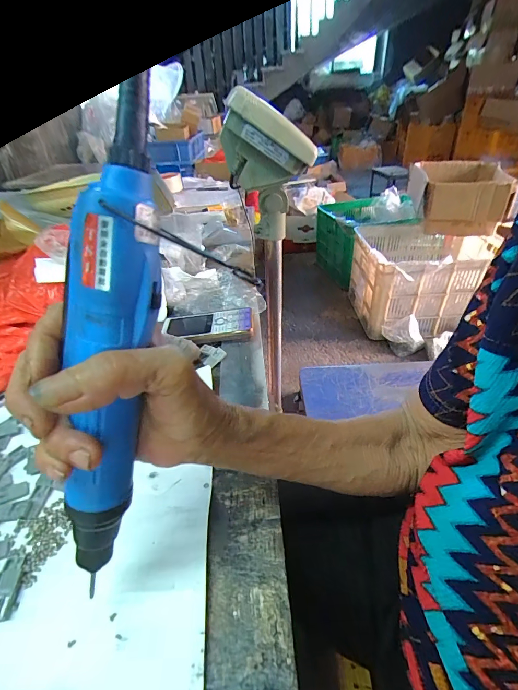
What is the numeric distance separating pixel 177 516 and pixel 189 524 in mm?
13

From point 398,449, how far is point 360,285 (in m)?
1.515

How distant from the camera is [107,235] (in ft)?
0.464

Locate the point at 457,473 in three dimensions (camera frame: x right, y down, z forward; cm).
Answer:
(13.8, 8.9, 23.9)

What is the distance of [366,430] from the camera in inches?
10.10

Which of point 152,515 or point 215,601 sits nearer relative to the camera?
point 215,601

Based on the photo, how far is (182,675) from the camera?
0.628ft

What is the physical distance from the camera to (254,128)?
0.543m

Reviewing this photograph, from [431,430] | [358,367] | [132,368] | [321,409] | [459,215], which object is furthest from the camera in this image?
[459,215]

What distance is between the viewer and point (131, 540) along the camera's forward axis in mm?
250

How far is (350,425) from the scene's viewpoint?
0.829 feet

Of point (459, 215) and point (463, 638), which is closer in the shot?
point (463, 638)

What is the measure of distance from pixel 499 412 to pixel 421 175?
190.7 cm

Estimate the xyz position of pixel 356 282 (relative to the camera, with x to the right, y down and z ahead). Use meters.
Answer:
(0.479, -0.307, 1.697)

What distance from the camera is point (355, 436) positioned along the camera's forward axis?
25.4 cm

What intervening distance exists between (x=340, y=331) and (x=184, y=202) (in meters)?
0.894

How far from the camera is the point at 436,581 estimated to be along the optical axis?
218 mm

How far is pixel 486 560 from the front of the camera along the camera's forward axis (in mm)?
198

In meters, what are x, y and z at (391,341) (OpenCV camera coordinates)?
(0.570, -0.017, 1.485)

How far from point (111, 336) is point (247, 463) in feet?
0.394

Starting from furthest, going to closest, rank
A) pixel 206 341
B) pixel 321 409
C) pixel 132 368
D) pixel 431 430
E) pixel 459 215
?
pixel 459 215, pixel 321 409, pixel 206 341, pixel 431 430, pixel 132 368

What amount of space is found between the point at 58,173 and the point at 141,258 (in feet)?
6.544

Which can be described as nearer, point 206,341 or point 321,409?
point 206,341
